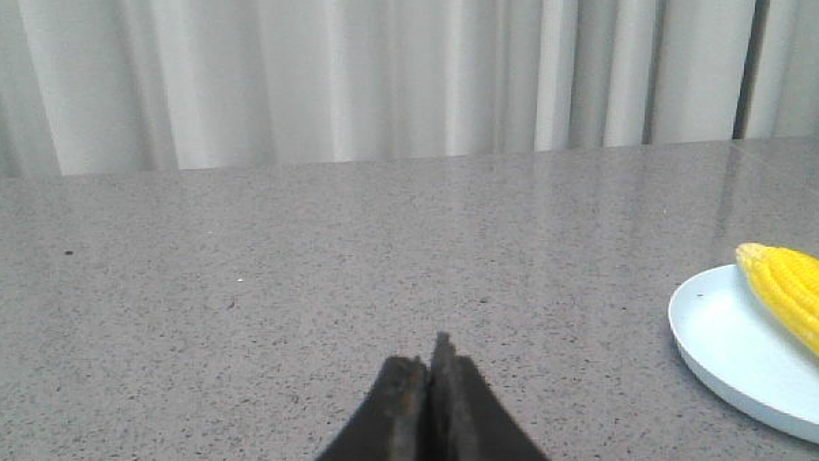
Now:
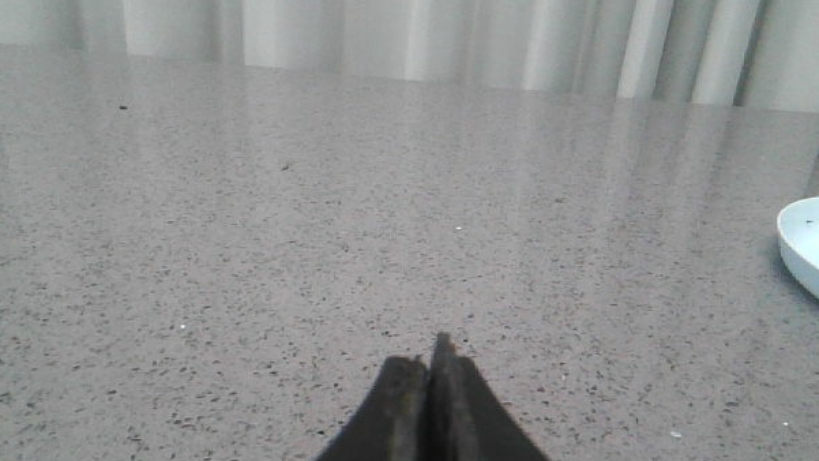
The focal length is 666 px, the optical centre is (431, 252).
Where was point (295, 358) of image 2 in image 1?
out of view
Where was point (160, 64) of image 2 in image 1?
[96, 182]
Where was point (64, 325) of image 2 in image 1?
out of view
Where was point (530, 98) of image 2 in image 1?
[456, 164]
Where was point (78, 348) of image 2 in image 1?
out of view
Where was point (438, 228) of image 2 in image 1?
[376, 355]
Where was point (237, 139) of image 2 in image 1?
[182, 273]
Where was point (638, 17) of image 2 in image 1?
[543, 76]
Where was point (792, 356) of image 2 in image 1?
[684, 455]
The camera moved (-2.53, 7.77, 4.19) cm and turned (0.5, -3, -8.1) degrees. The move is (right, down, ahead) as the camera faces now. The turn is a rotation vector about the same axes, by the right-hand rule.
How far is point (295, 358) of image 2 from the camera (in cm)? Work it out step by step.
In image 1: out of view, so can't triangulate
Depth: about 25.6 cm
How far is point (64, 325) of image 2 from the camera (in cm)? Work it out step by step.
In image 1: out of view, so can't triangulate
Depth: about 26.4 cm
